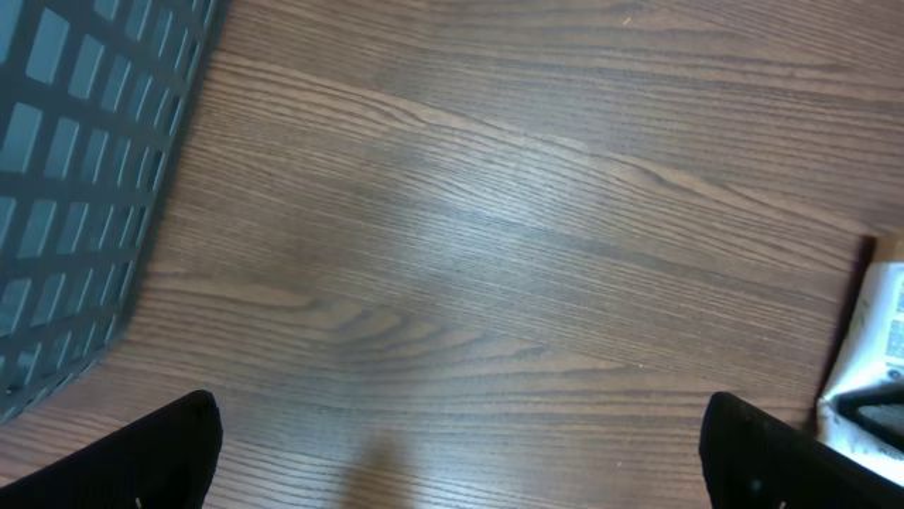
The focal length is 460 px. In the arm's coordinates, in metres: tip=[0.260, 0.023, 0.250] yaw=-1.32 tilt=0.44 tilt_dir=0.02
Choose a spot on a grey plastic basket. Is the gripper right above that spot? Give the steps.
Grey plastic basket: pixel (105, 58)
Where the gripper would land: (416, 291)
Error right in the picture ≈ -0.141 m
Error up in the picture ≈ 0.118 m
Picture right, in the arm's axes = (cos(yaw), sin(yaw)) = (cos(-1.32), sin(-1.32)) = (0.248, -0.969)
Picture up, in the arm's axes = (-sin(yaw), cos(yaw)) = (0.969, 0.248)
Move = error right * picture right + error up * picture up = -0.141 * (0.248, -0.969) + 0.118 * (0.969, 0.248) = (0.079, 0.166) m
New position = tip + move = (0.260, 0.023) + (0.079, 0.166) = (0.339, 0.189) m
Distance to move = sqrt(0.079^2 + 0.166^2) = 0.184 m
Lined up (within 0.02 m)? 0.184 >= 0.02, so no
